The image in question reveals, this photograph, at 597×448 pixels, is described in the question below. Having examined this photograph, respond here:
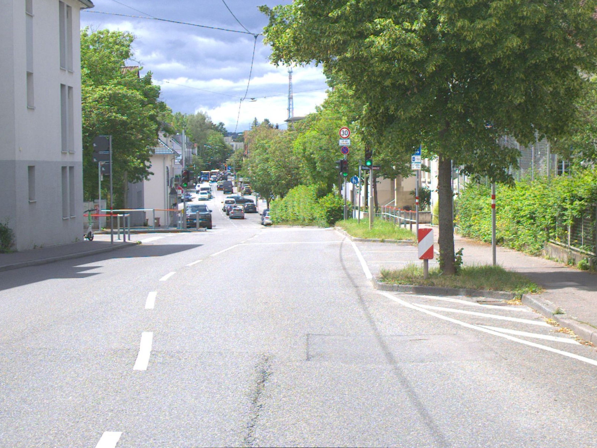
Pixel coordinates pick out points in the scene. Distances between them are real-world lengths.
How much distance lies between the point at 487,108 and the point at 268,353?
1000 centimetres

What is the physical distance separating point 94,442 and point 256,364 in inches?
162

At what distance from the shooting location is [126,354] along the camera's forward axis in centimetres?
1246

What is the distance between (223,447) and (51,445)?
42.1 inches

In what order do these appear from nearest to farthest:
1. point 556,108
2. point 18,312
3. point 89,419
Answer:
1. point 89,419
2. point 18,312
3. point 556,108

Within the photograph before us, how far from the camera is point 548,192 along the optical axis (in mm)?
29307

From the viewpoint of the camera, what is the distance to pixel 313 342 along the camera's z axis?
13521mm

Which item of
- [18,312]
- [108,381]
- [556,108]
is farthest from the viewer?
[556,108]

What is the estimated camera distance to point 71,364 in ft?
38.7

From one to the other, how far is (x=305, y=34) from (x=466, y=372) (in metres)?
10.1

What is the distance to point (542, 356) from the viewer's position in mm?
12395

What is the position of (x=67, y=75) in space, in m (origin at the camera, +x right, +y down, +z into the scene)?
(-7.79, -4.99, 43.01)

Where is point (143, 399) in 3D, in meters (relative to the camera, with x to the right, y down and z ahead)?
(-1.19, 1.34, 9.78)

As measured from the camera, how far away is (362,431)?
342 inches

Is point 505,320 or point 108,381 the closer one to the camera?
point 108,381

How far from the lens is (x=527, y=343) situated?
13.7 meters

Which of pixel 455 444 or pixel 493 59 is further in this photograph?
pixel 493 59

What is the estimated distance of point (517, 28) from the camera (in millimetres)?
19500

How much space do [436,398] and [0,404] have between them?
3341 mm

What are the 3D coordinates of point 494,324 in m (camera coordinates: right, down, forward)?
(2.39, 1.22, 15.63)

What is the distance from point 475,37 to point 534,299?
4108 millimetres

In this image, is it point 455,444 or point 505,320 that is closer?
point 455,444

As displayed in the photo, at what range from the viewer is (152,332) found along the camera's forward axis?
1430 cm
